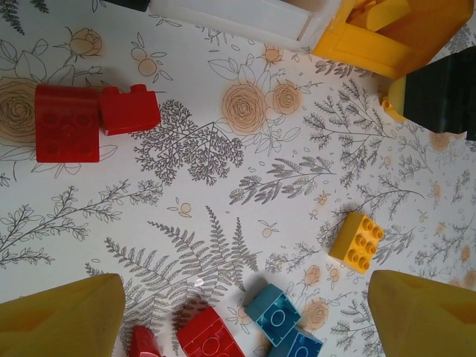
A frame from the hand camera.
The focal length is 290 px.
> What's the distance between the gripper's fingertips and the orange bin located at column 372, row 52?
Options: 37 centimeters | 23 centimeters | 14 centimeters
23 centimeters
> How should I move — left/right, up/down — so the gripper aims at the white bin located at column 238, row 15?
Options: left by 0 centimeters, down by 9 centimeters | left by 0 centimeters, up by 9 centimeters
left by 0 centimeters, up by 9 centimeters
> how far forward must the claw go to be level with the white bin located at column 238, row 15
Options: 15 centimeters | 7 centimeters
15 centimeters
